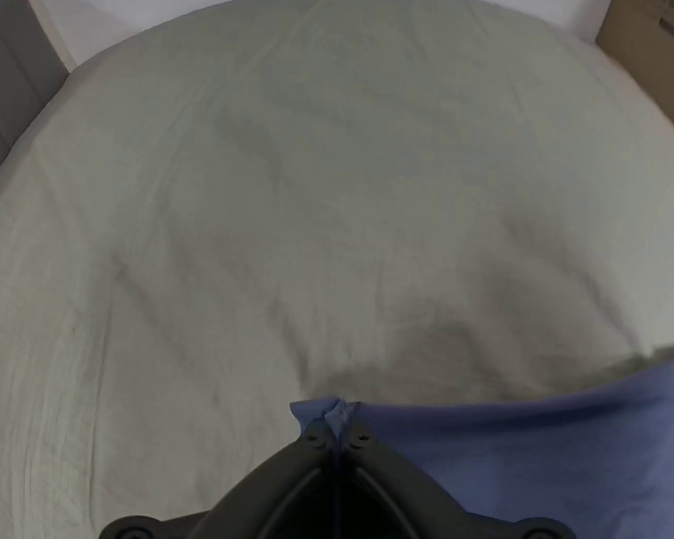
lens-to-pixel column 519, row 213 distance ... 0.169m.
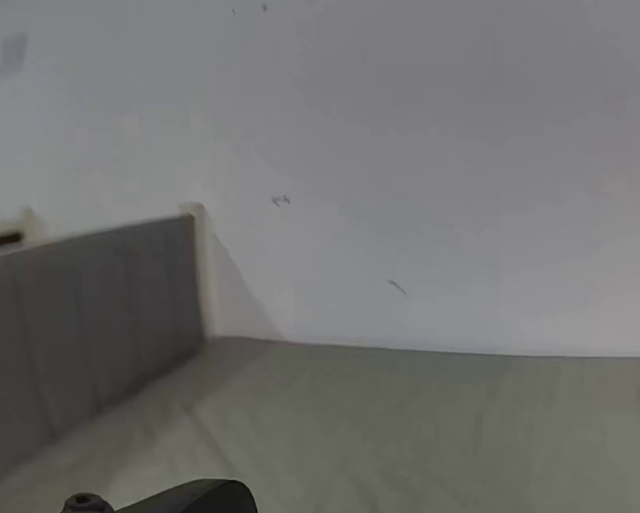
lens-to-pixel column 556, row 36 distance ... 0.964m.
